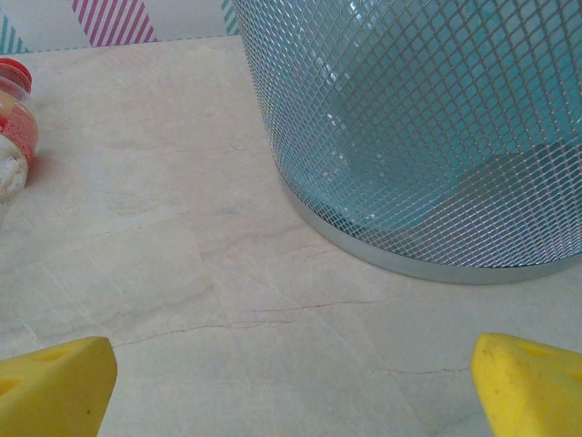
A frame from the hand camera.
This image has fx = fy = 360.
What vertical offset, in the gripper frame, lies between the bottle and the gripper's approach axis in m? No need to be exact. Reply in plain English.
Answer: About 0.02 m up.
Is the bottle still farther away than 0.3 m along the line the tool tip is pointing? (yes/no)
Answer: No
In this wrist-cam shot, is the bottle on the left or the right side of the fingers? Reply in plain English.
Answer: Left, that's it.
